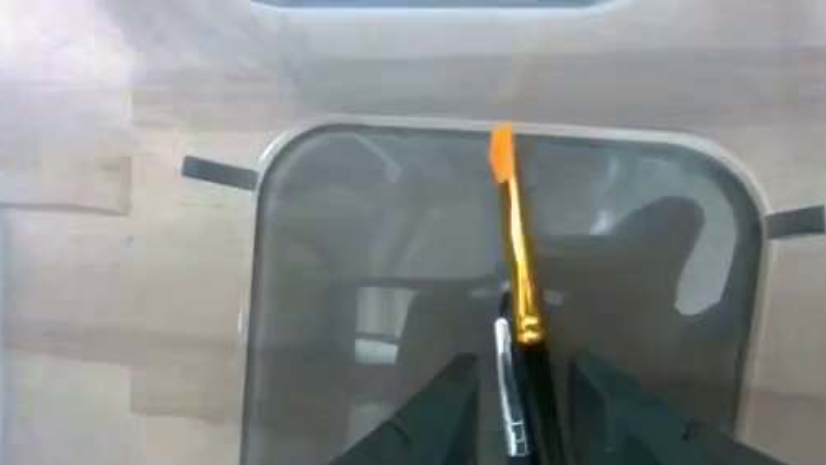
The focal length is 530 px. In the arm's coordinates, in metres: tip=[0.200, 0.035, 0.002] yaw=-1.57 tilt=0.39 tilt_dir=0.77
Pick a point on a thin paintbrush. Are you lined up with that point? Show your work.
Thin paintbrush: at (510, 245)
Going straight down, the gripper lands at: (546, 368)
Offset right in the picture ≈ -0.009 m
Offset up in the picture ≈ 0.028 m
Picture right, in the arm's axes = (cos(yaw), sin(yaw)) = (cos(-1.57), sin(-1.57)) = (0.001, -1.000)
Picture up, in the arm's axes = (-sin(yaw), cos(yaw)) = (1.000, 0.001)
Move = offset right × picture right + offset up × picture up = -0.009 × (0.001, -1.000) + 0.028 × (1.000, 0.001) = (0.028, 0.009) m
New position = tip + move = (0.200, 0.035) + (0.028, 0.009) = (0.228, 0.044) m
Distance to move = √(0.028² + 0.009²) = 0.029 m
Lined up (within 0.02 m)? 0.029 ≥ 0.02, so no
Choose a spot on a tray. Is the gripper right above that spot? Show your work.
Tray: at (339, 327)
Going straight down, the gripper lands at: (546, 368)
Offset right in the picture ≈ -0.054 m
Offset up in the picture ≈ 0.007 m
Picture right, in the arm's axes = (cos(yaw), sin(yaw)) = (cos(-1.57), sin(-1.57)) = (0.001, -1.000)
Picture up, in the arm's axes = (-sin(yaw), cos(yaw)) = (1.000, 0.001)
Move = offset right × picture right + offset up × picture up = -0.054 × (0.001, -1.000) + 0.007 × (1.000, 0.001) = (0.007, 0.054) m
New position = tip + move = (0.200, 0.035) + (0.007, 0.054) = (0.207, 0.089) m
Distance to move = √(0.007² + 0.054²) = 0.054 m
Lined up (within 0.02 m)? 0.054 ≥ 0.02, so no
